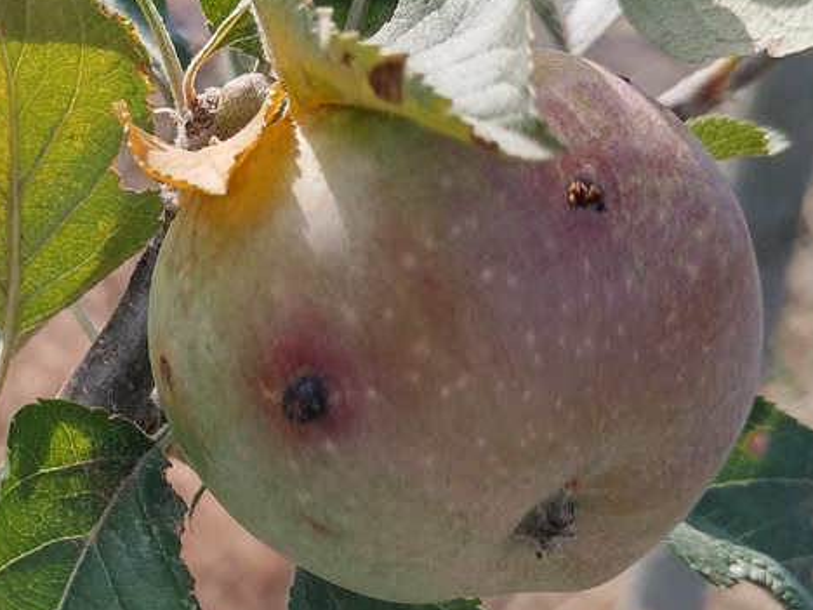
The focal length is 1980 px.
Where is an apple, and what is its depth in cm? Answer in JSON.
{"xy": [462, 339], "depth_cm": 20.4}
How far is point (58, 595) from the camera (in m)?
0.225
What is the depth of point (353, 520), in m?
0.212
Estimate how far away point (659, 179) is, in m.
0.216
